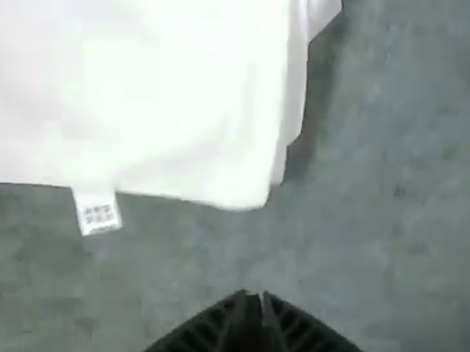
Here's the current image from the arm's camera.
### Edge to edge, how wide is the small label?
1.7 centimeters

